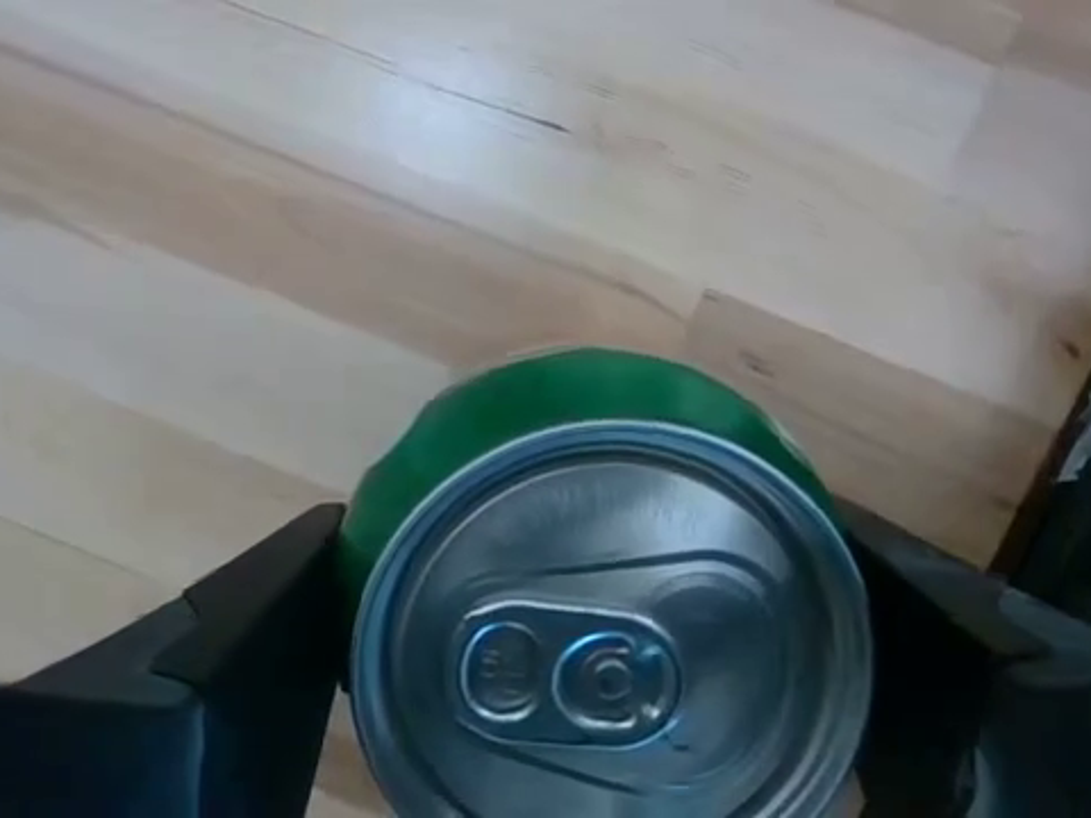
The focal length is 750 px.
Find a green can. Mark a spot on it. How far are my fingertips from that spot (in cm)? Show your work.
Where the fingertips would meet: at (550, 537), depth ≈ 10.9 cm
Green can: at (610, 662), depth ≈ 7.7 cm
Forward = object depth - fingertip depth = 7.7 - 10.9 = -3.2 cm
Right of the fingertips ≈ 0.3 cm
Down from the fingertips ≈ 0.8 cm
Straight-line distance = √(forward² + right² + down²) = √((-3.2)² + 0.3² + 0.8²) = 3.3 cm
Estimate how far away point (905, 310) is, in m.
0.185
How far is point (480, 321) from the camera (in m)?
0.192
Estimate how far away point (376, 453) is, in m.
0.199
